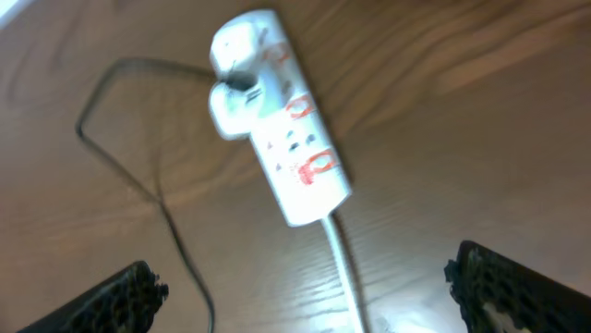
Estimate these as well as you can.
Prompt: Hey, is the hand aimed at the white adaptor at pixel (263, 109) to within about 1.3 cm? (yes/no)
Response: no

Prompt: How far past the fingertips, in the pointing direction, is the white adaptor at pixel (263, 109)? In cm, please. Tell me briefly.
Response: 18 cm ahead.

